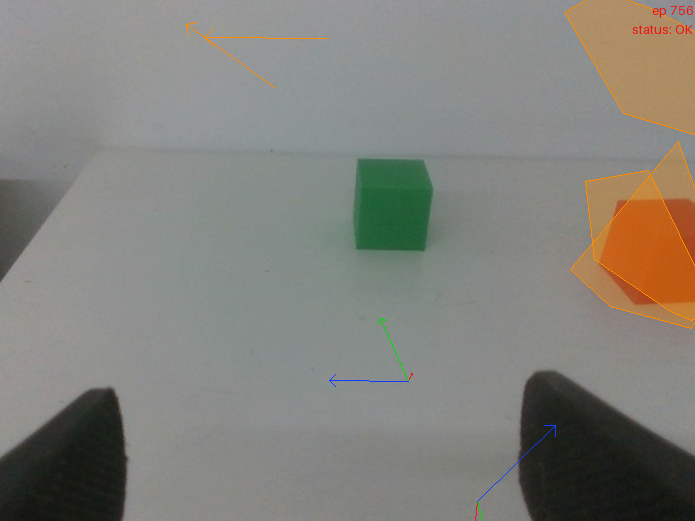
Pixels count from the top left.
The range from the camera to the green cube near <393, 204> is 48 cm.
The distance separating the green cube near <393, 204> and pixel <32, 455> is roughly 40 cm.
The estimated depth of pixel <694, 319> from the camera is 44 cm.
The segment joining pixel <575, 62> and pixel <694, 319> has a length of 28 cm.
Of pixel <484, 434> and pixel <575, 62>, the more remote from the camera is pixel <575, 62>.
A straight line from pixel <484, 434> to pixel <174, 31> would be 44 cm long.
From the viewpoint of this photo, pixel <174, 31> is 58 cm away.
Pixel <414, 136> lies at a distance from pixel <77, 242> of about 33 cm.
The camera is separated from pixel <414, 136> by 64 cm.
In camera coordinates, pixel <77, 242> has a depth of 49 cm.
